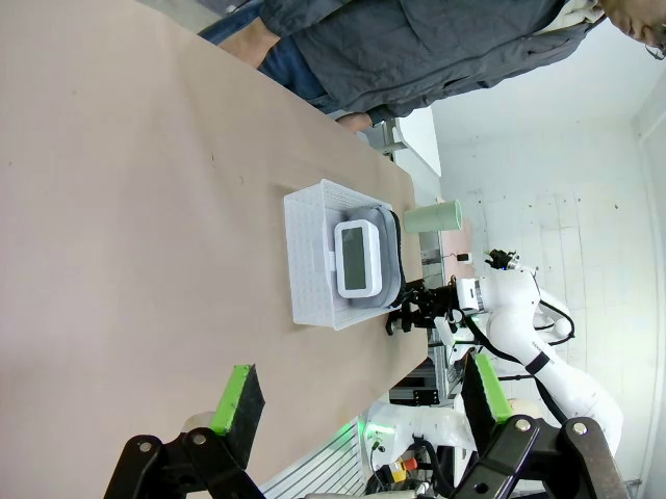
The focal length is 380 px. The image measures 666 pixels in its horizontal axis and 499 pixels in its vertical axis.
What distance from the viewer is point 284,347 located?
526 millimetres

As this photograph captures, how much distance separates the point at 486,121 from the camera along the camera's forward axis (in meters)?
2.988

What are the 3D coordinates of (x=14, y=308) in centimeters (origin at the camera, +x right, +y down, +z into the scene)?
(-25.0, 4.2, 21.8)

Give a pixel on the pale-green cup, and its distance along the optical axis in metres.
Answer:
[434, 215], 1.016 metres

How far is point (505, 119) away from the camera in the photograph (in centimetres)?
290.1

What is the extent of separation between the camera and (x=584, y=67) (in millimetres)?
1988

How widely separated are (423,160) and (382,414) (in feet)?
3.354

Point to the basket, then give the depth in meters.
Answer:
(313,261), 0.525 meters

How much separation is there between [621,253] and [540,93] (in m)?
1.521

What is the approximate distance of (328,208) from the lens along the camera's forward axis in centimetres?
66.6

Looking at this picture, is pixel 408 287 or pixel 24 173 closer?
pixel 24 173

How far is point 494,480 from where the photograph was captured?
0.073 meters

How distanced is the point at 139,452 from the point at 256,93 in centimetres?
52.8

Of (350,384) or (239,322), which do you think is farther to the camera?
(350,384)

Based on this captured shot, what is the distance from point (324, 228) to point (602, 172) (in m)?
3.274

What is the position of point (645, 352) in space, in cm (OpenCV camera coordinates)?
(271.2, 84.8, 237.8)

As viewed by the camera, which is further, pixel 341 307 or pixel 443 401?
pixel 443 401

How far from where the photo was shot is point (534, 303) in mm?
747

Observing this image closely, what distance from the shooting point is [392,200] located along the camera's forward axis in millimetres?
997
